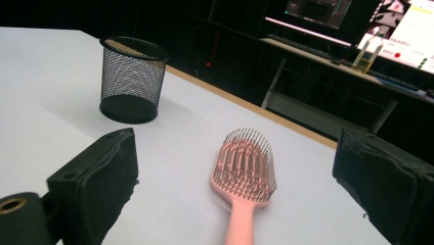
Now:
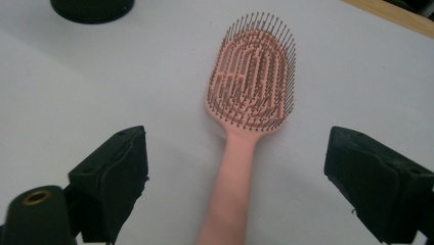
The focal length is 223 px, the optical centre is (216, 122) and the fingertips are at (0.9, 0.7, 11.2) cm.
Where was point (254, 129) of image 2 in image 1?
[250, 199]
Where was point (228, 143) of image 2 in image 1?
[233, 207]
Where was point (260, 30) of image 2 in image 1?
[247, 139]
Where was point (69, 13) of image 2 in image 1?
[112, 114]
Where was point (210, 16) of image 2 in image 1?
[211, 128]
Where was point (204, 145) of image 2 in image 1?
[212, 212]
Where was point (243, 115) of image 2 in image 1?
[241, 190]
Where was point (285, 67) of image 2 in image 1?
[266, 165]
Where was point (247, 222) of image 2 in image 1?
out of view
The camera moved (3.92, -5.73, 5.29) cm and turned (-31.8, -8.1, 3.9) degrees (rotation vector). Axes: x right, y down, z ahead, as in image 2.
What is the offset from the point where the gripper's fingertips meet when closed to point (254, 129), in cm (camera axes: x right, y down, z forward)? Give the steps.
Same point in image 1: (250, 199)
Lens distortion: small
Corrected for the turn = (250, 199) rotated by (31.8, 8.1, -3.9) degrees = (283, 68)
Shift in y = 68 - 129 = -61 px
Pixels from centre = 68 - 122 = -54 px
Depth = (focal length × move down - pixels from centre × move ahead) / shift = (223 × (-5.73) - (-54) × 5.29) / (-61) = (-1277.79 - (-285.66)) / (-61) = -992.13 / (-61) = 16.3 cm
Right of the camera = (x - centre x) × depth / focal length = (254 - 216) × 16.3 / 223 = 2.8 cm
Down from the camera = (y - centre y) × depth / focal length = (129 - 122) × 16.3 / 223 = 0.5 cm
Offset = (right, down, depth) - fingertips = (2.8, 0.5, 16.3) - (0.9, 0.7, 11.2) = (1.9, -0.2, 5.1) cm
Is that point where the fingertips would close? no
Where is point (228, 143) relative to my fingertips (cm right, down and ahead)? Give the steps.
Same point in image 1: (233, 207)
Lens distortion: small
Corrected for the turn = (233, 207) rotated by (31.8, 8.1, -3.9) degrees = (266, 77)
Shift in y = 77 - 143 = -66 px
Pixels from centre = 77 - 122 = -45 px
Depth = (focal length × move down - pixels from centre × move ahead) / shift = (223 × (-5.73) - (-45) × 5.29) / (-66) = (-1277.79 - (-238.05)) / (-66) = -1039.74 / (-66) = 15.8 cm
Right of the camera = (x - centre x) × depth / focal length = (228 - 216) × 15.8 / 223 = 0.9 cm
Down from the camera = (y - centre y) × depth / focal length = (143 - 122) × 15.8 / 223 = 1.5 cm
Offset = (right, down, depth) - fingertips = (0.9, 1.5, 15.8) - (0.9, 0.7, 11.2) = (0.0, 0.8, 4.6) cm
Is that point where the fingertips would close? no
